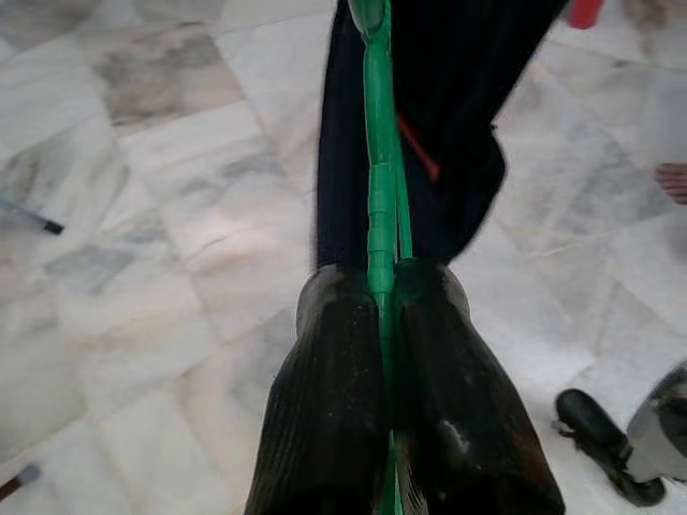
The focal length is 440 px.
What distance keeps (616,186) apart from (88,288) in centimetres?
109.3

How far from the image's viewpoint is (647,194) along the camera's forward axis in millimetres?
875

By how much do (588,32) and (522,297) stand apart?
0.692m

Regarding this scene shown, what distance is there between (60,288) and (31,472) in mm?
335

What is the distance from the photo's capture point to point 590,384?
0.731m

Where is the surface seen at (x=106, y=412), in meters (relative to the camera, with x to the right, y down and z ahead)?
(-0.437, 0.284, 0.777)

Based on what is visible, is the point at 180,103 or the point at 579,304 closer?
the point at 579,304

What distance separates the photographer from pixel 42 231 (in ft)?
2.956

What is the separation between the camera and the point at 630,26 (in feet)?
3.353

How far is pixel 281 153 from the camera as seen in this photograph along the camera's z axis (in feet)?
3.049

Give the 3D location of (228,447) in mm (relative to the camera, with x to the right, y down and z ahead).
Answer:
(-206, 332, 742)

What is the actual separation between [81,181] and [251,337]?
1.731 ft

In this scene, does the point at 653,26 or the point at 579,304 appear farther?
the point at 653,26

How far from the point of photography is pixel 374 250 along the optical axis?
90 mm

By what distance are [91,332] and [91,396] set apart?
4.75 inches

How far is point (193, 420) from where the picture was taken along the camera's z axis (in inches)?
29.92

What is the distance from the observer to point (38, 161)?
3.145 ft

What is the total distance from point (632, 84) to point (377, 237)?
3.754 feet

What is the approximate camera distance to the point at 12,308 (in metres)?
0.852

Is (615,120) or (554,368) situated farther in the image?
(615,120)

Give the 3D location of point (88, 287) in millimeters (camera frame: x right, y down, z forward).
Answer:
(-518, 61, 856)
